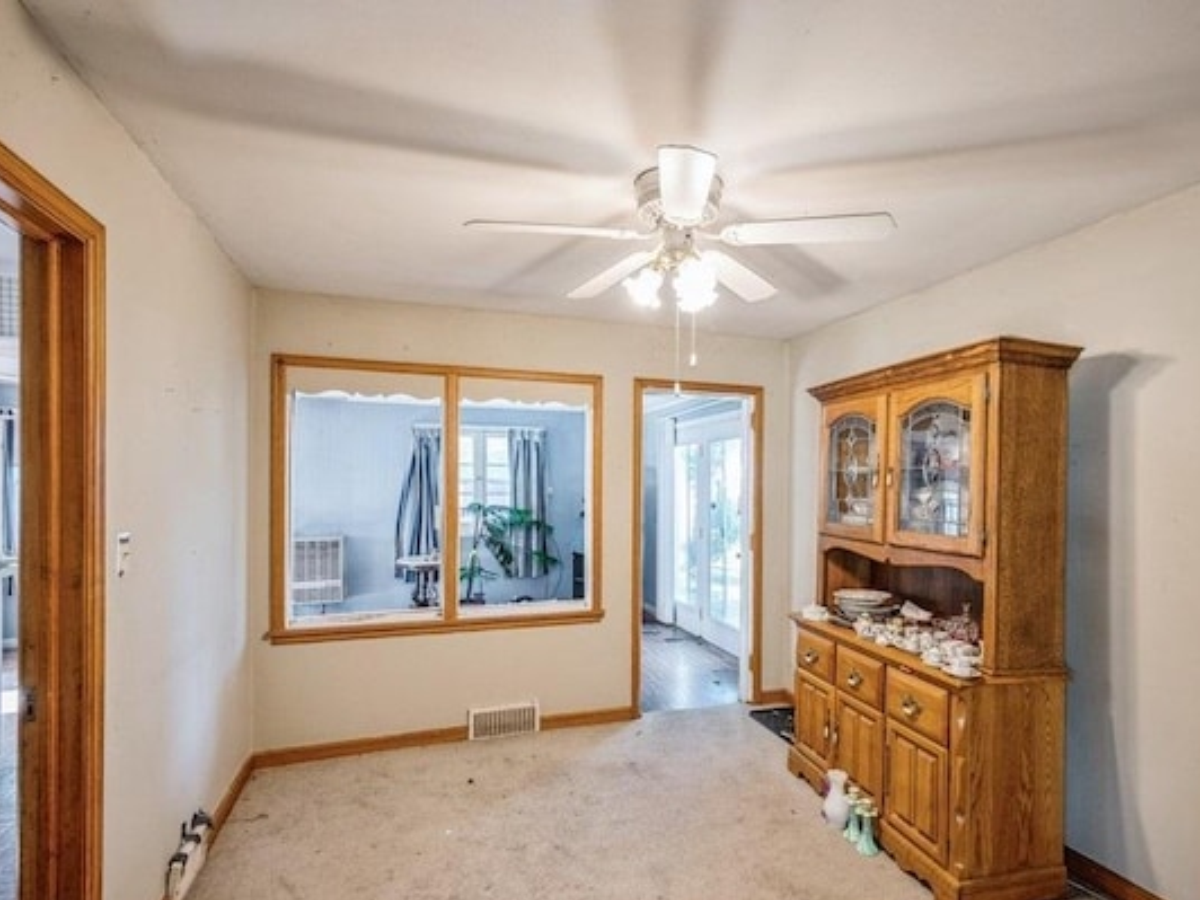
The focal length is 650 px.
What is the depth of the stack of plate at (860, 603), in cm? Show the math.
Endpoints: (832, 603), (897, 603)
True size ≈ 30.7 cm
Size in pixels = 897 − 832 = 65 px
Distance = focal length × true size / size in pixels = 650 × 30.7 / 65 = 307.0 cm
